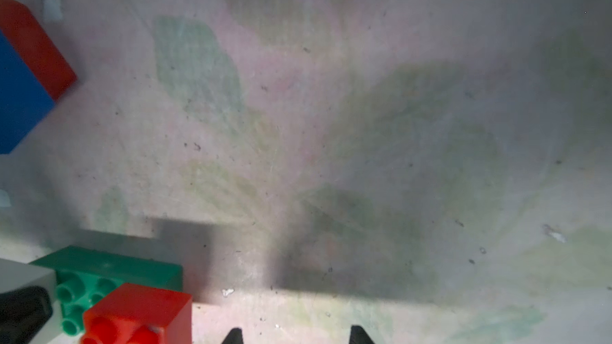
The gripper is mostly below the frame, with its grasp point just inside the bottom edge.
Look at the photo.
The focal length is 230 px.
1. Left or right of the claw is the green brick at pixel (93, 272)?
left
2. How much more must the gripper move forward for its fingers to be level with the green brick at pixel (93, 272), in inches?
0.7
